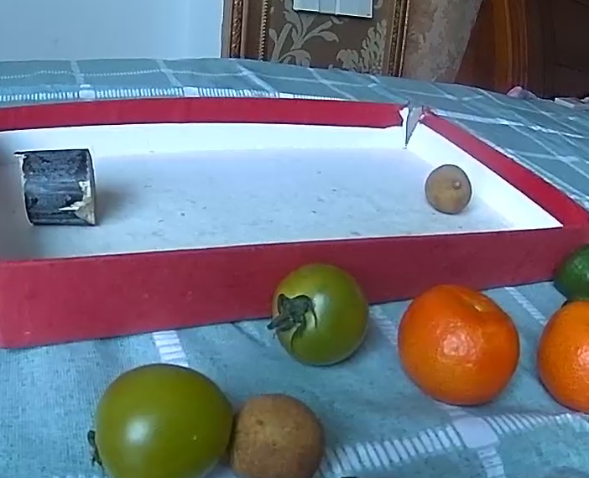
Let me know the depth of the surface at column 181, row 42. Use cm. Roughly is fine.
It's roughly 97cm from the lens.

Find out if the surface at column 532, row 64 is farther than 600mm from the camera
yep

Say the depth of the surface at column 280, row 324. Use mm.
Depth: 210mm.

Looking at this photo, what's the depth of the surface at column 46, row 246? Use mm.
Roughly 257mm from the viewpoint.

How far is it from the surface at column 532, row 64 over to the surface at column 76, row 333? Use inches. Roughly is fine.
54in

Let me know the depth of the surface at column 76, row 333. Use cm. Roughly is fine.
Close to 20cm.

